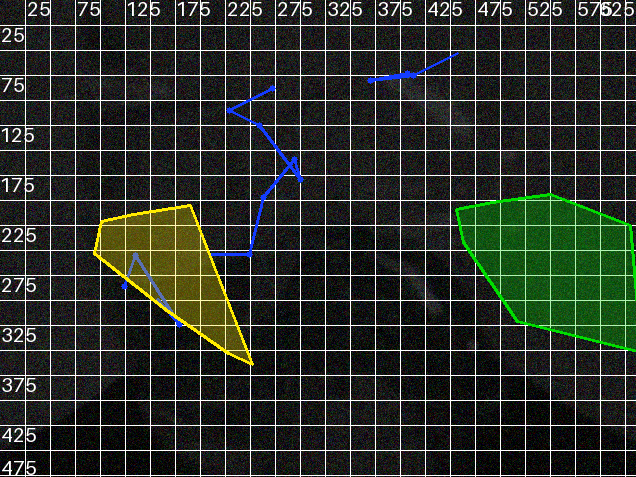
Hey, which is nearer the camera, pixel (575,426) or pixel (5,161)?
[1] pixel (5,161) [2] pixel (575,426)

2

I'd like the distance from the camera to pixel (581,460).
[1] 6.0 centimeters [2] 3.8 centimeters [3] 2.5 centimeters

1

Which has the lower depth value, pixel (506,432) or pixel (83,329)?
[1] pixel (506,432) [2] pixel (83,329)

1

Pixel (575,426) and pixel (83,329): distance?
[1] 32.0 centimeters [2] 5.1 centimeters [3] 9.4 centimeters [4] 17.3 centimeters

1

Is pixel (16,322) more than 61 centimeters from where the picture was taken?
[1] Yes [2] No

2

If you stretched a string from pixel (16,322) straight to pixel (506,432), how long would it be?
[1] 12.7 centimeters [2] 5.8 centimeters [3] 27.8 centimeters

3

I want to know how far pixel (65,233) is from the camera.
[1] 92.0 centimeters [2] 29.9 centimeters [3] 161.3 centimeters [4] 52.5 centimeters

2

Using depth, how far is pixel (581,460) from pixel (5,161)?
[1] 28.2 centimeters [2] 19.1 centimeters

1

